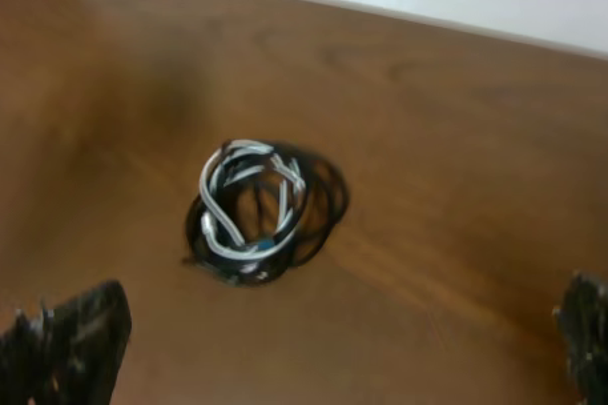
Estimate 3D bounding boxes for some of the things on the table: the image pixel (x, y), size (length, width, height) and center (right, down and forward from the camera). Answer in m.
black and white cable: [300, 196], [0.140, 0.134, 0.043], [-0.033, 0.001, 0.401] m

